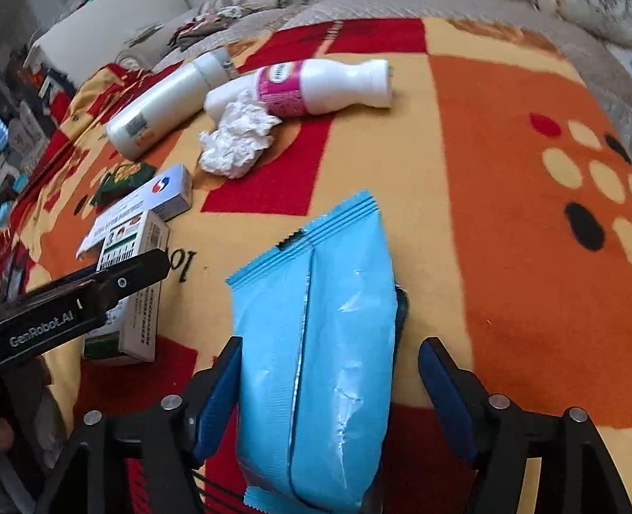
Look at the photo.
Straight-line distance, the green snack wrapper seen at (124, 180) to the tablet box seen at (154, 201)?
They're about 9.1 centimeters apart.
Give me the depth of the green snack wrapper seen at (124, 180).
About 24.7 centimeters.
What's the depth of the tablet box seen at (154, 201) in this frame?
Somewhere near 20.1 centimeters.
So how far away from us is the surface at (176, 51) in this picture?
Roughly 112.8 centimeters from the viewpoint.
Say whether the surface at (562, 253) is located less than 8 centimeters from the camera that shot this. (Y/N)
N
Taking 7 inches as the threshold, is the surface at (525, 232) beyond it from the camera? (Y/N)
N
